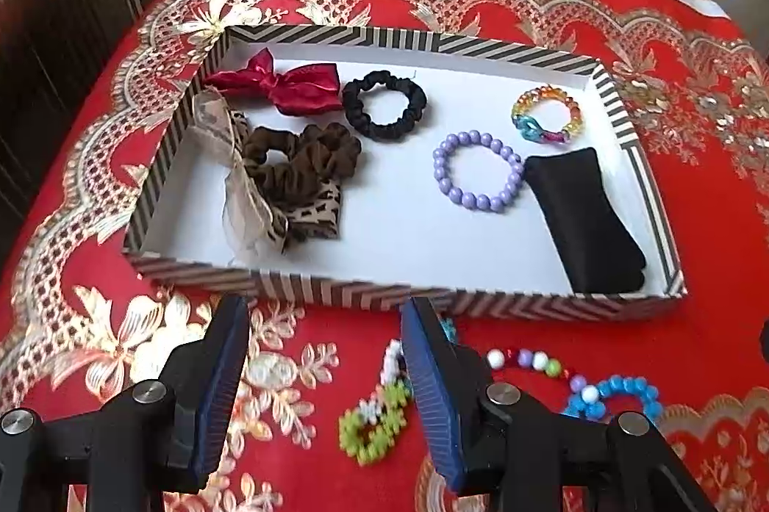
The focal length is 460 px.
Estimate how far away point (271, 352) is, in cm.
23.7
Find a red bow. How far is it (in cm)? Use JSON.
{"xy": [306, 90], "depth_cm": 32.3}
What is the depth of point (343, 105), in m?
0.307
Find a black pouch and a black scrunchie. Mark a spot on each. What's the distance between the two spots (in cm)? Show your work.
Black pouch: pixel (600, 253), depth: about 22.8 cm
Black scrunchie: pixel (351, 93), depth: about 33.5 cm
Gap across the image: about 17.9 cm
Depth gap = 33.5 - 22.8 = 10.7 cm
Total distance = sqrt(gap across the image^2 + depth gap^2) = sqrt(17.9^2 + 10.7^2) = 20.9 cm
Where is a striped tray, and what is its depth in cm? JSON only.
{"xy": [522, 64], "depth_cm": 34.9}
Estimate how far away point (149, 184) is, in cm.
26.4
